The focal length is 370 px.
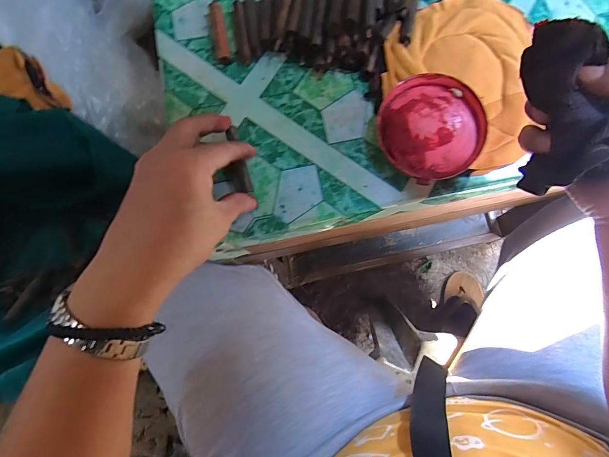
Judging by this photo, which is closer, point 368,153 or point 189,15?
point 368,153

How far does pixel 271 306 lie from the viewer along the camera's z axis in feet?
1.390

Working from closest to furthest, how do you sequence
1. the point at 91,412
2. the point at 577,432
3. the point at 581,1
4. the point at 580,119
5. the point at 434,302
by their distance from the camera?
the point at 580,119 < the point at 91,412 < the point at 577,432 < the point at 581,1 < the point at 434,302

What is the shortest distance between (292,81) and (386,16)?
109 mm

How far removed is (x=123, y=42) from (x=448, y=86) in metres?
0.457

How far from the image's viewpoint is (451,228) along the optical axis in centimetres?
83.9

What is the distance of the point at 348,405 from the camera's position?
1.217 feet

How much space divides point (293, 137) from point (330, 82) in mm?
68

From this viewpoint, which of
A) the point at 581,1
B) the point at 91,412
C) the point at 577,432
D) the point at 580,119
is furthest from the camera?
the point at 581,1

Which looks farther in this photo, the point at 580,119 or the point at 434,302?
the point at 434,302

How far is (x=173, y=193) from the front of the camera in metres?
0.248

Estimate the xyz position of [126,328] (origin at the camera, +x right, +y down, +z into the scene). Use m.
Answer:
(-0.106, 0.060, 0.237)

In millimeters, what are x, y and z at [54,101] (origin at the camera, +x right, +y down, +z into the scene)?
(-321, -165, 518)

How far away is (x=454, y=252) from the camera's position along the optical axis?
905 millimetres

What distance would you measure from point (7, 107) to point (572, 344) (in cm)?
68.0

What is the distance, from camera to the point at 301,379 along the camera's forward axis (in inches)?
14.83

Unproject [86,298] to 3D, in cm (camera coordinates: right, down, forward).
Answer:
(-13.2, 4.3, 24.2)

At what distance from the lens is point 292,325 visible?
16.37 inches

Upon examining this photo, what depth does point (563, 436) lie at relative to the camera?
0.981 feet

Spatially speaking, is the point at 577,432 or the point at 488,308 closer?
the point at 577,432

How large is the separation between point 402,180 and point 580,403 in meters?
0.274

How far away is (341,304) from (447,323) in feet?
0.856

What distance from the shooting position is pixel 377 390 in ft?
1.301
